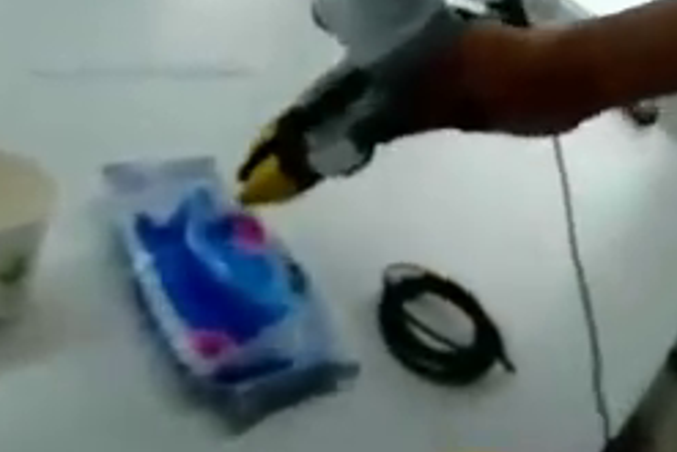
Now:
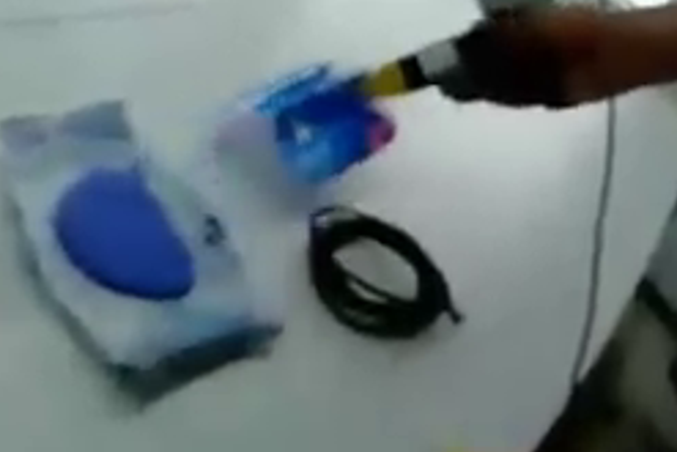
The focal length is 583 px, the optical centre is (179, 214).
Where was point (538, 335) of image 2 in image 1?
[581, 389]
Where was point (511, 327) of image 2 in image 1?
[556, 380]
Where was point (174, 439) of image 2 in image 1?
out of view
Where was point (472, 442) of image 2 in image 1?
out of view
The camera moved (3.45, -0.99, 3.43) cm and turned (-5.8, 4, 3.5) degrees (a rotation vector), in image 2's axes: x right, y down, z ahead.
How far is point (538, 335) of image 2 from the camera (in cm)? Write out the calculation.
In image 1: (581, 389)
Lens distortion: too large to triangulate
Depth: about 40.3 cm
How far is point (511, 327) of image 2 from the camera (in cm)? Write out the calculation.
In image 1: (556, 380)
Lens distortion: too large to triangulate
Depth: about 40.2 cm
